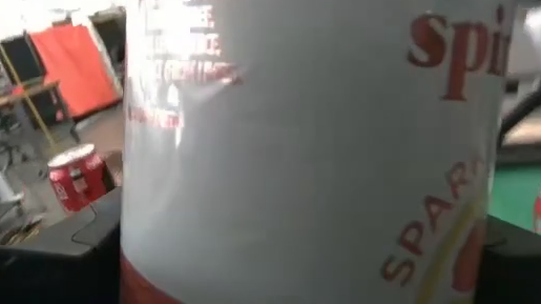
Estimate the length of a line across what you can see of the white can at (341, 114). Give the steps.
Real span ≈ 6.4 cm
Opposite edges: (126, 114), (498, 114)
Apparent span = 498 − 126 = 372 px
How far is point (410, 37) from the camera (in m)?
0.048
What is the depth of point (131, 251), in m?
0.061
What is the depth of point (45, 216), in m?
2.776
